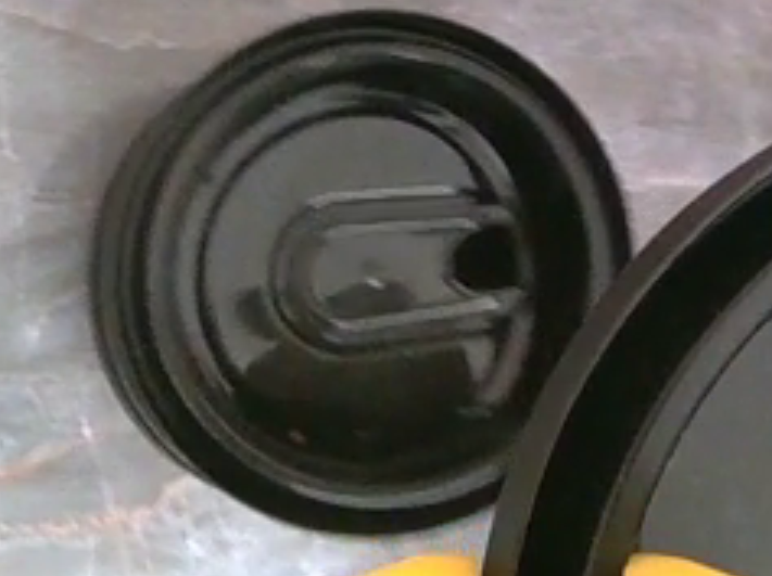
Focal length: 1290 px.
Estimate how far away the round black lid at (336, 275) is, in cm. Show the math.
Physical size: about 8.6 cm
Edge pixels: (222, 482), (472, 32)
Size in pixels = sqrt((472 - 222)^2 + (482 - 32)^2) = 515 px
Depth = focal length * physical size / size in pixels = 1290 * 8.6 / 515 = 21.5 cm
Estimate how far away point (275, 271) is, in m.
0.224
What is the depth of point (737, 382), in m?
0.111
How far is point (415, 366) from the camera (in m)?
0.236
